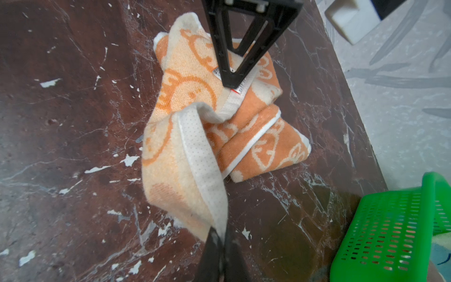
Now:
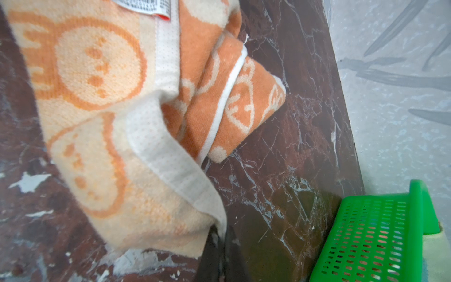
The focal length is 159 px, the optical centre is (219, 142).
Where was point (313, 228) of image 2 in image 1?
[331, 220]
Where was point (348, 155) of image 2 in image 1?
[365, 157]
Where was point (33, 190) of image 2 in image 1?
[131, 165]
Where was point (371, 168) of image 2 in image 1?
[394, 170]
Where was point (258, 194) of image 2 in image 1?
[275, 183]
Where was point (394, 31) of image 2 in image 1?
[395, 41]
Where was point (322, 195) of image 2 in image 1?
[338, 191]
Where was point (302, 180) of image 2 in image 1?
[316, 176]
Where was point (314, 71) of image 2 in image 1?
[321, 82]
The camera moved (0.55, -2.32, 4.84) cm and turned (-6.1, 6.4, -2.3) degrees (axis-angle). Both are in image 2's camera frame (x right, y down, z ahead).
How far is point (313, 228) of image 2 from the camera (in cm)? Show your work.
Same point in image 1: (331, 220)
Lens distortion: small, but non-square pixels can throw off triangulation
Depth ≈ 23.5 cm
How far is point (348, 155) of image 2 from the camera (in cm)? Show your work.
Same point in image 1: (365, 157)
Lens distortion: small
Without the rotation = (365, 157) rotated by (6.1, -6.4, 2.3) degrees = (334, 144)
Disparity in x = 334 - 348 = -14 px
Pixels from centre = 334 - 219 = 115 px
Depth = (focal length * move right - pixels from centre * move ahead) / disparity = (159 * 0.55 - 115 * 4.84) / (-14) = (87.45 - 556.6) / (-14) = -469.15 / (-14) = 33.5 cm
